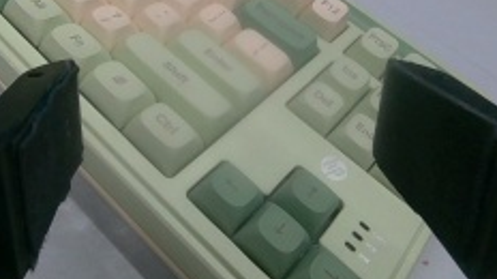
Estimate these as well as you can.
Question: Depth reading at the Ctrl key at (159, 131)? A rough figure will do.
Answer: around 15 centimeters

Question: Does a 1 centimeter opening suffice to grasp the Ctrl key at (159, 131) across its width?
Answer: nope

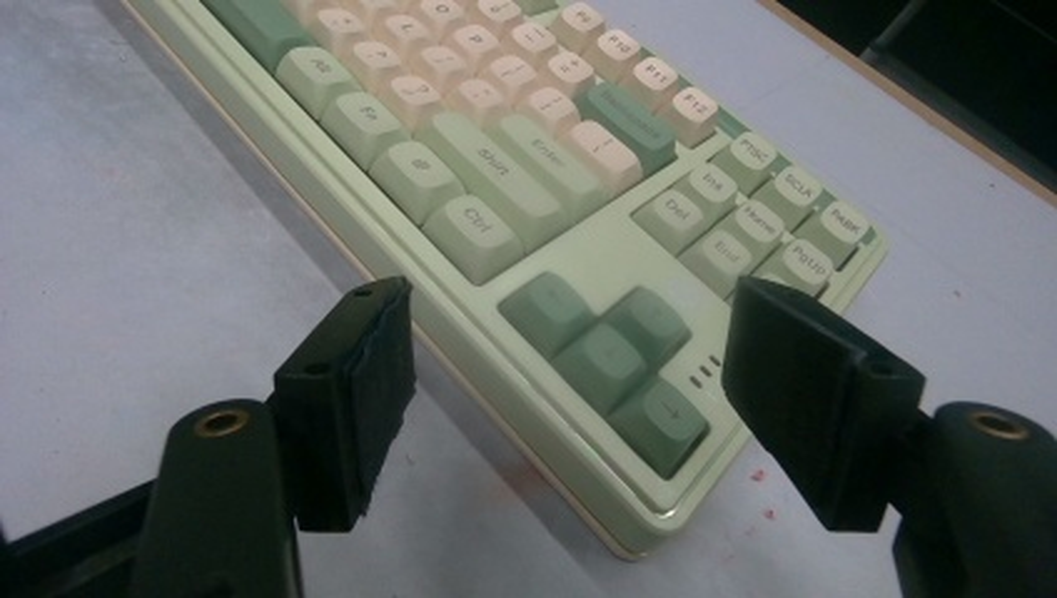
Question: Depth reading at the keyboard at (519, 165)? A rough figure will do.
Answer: around 16 centimeters

